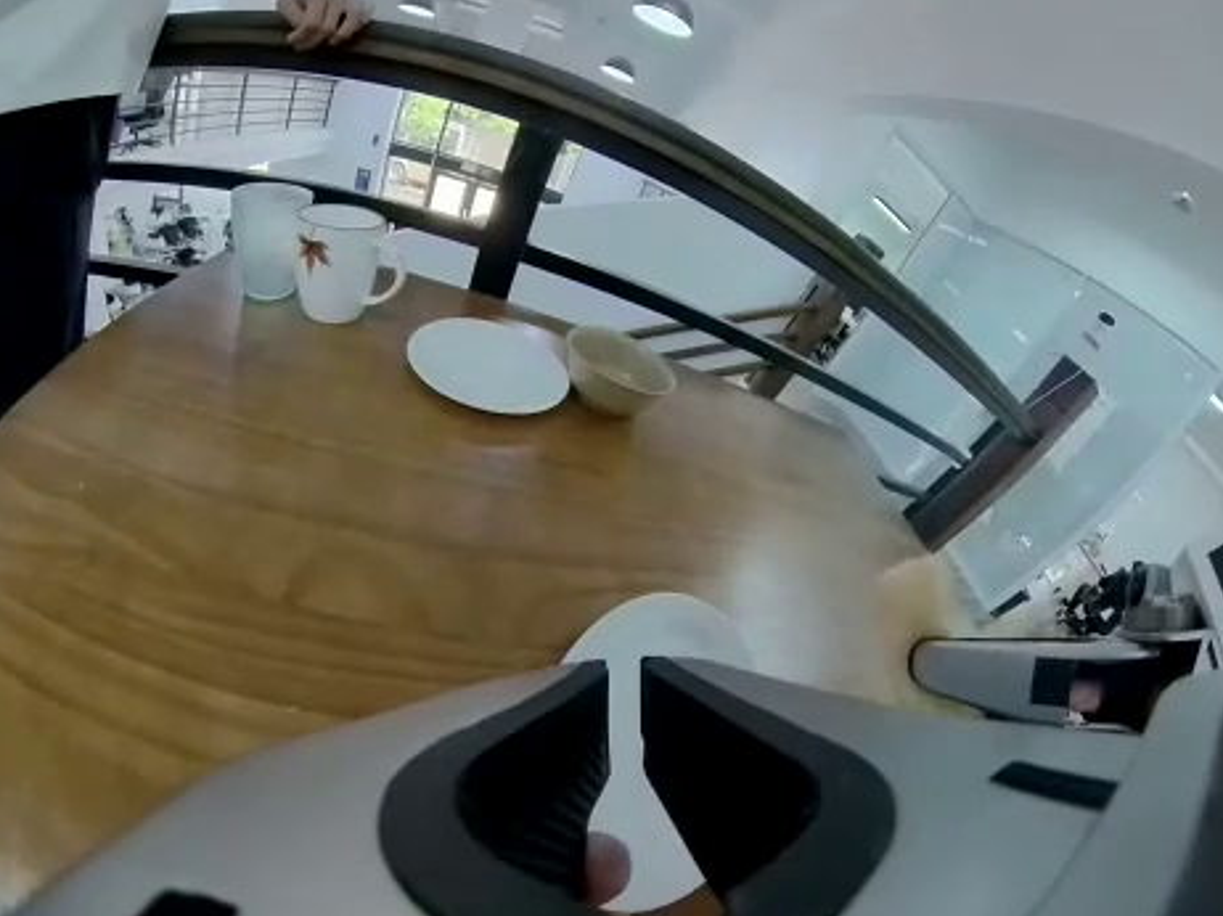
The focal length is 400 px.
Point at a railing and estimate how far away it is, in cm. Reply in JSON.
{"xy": [551, 104], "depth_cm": 35.9}
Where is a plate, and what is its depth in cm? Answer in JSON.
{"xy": [493, 369], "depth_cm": 35.4}
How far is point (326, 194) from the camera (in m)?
0.39
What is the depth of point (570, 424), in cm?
35.0
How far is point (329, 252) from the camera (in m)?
0.25
